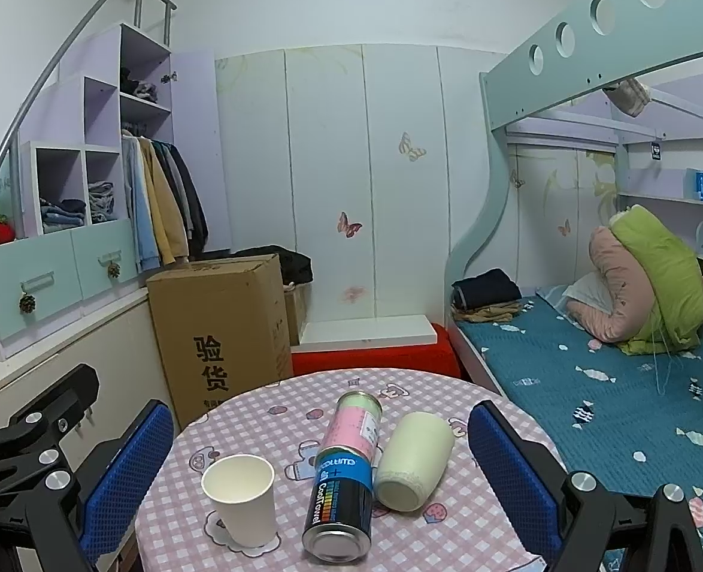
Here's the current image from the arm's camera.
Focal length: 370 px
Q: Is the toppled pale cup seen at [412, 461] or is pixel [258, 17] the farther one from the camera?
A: pixel [258, 17]
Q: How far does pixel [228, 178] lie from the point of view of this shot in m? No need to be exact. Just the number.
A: 1.8
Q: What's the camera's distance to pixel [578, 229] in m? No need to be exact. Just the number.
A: 1.8
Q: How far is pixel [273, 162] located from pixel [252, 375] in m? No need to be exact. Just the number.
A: 1.1
